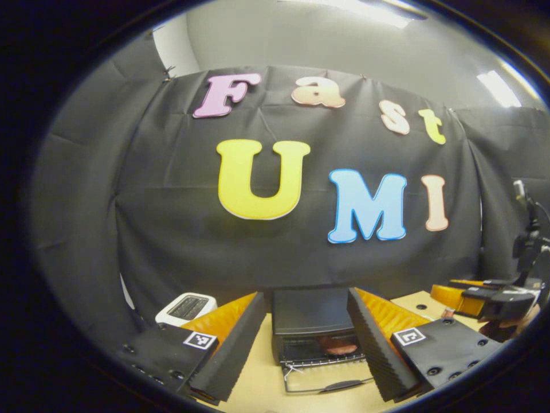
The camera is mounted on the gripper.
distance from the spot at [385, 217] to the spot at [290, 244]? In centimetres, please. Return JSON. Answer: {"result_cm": 40.5}
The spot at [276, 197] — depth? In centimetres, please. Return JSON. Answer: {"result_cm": 64.6}
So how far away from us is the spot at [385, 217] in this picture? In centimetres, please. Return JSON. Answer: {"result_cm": 64.1}
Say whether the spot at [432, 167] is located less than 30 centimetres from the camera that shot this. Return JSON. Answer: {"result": false}
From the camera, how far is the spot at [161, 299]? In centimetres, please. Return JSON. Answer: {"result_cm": 63.5}
